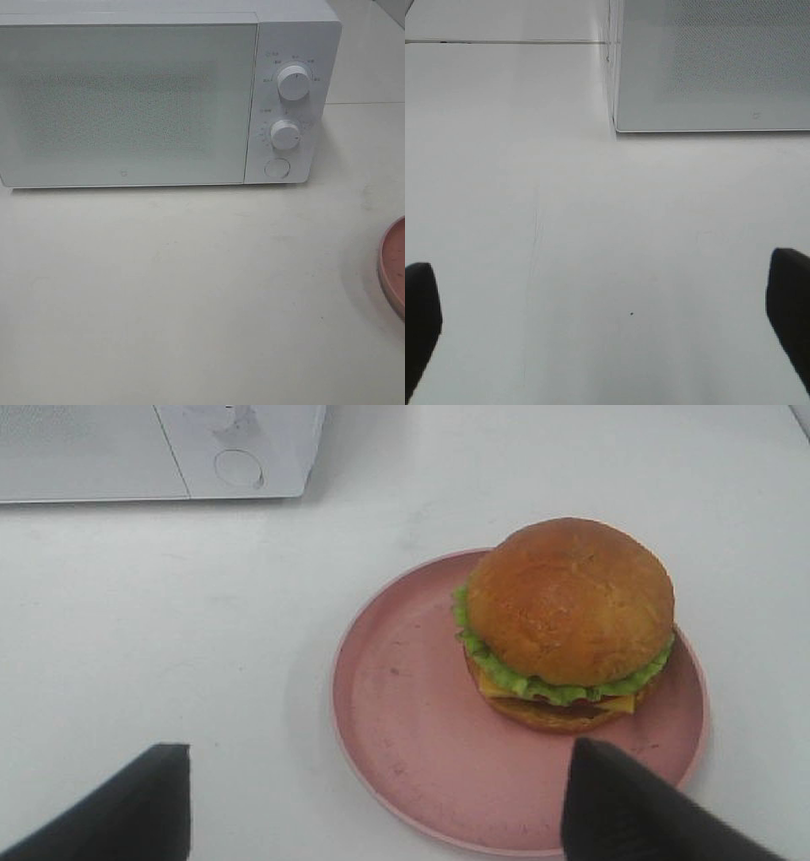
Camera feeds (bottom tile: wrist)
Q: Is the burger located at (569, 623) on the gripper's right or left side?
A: I'd say right.
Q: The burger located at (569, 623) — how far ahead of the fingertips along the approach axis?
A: 19.9 centimeters in the pointing direction.
